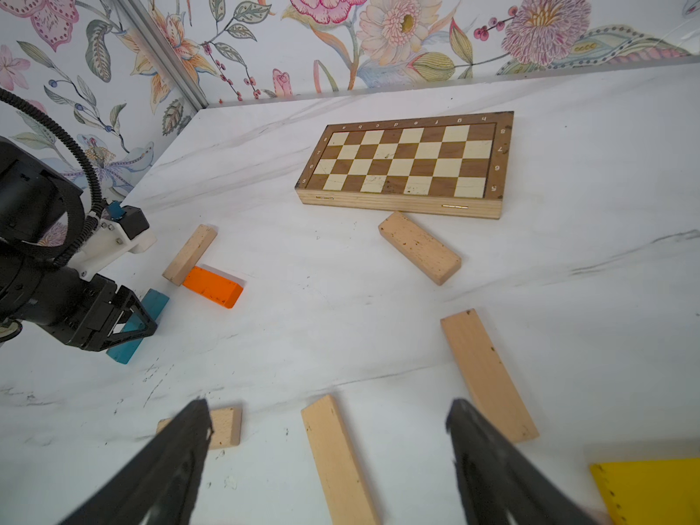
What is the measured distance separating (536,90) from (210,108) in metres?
0.653

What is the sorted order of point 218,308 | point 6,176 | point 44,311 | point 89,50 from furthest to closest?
1. point 89,50
2. point 218,308
3. point 44,311
4. point 6,176

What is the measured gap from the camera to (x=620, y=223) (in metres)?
0.276

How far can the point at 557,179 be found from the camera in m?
0.316

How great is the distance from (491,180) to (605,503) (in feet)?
0.776

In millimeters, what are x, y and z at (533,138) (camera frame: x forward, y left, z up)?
(351, -208, 133)

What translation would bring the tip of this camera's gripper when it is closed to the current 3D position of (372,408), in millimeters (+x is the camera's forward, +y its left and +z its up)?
(158, -26, -68)

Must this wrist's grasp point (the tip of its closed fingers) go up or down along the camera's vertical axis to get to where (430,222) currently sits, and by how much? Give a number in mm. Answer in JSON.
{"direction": "up", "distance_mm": 90}

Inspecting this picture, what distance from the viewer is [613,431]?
8.32 inches

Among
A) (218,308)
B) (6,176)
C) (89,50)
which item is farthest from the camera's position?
(89,50)

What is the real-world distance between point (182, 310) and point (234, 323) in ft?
0.300

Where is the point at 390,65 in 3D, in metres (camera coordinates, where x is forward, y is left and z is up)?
(0.497, -0.066, 0.313)

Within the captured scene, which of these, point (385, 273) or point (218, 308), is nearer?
point (385, 273)

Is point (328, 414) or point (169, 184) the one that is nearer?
point (328, 414)

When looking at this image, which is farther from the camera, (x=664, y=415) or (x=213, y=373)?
(x=213, y=373)

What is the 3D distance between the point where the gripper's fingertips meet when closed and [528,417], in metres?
0.181

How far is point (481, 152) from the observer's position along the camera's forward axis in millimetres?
323

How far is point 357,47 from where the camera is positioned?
48.9cm

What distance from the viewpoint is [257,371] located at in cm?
30.0

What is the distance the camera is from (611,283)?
255mm

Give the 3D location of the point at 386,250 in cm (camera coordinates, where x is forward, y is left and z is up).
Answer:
(33.1, -3.9, 1.4)

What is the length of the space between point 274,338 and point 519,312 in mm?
234

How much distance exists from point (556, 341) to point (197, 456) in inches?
10.18

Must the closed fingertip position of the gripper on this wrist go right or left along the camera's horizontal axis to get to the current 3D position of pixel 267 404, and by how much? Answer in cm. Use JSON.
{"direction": "left", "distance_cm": 7.2}

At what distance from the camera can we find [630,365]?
0.226 meters

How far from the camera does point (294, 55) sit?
534 millimetres

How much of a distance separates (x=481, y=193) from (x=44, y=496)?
21.37 inches
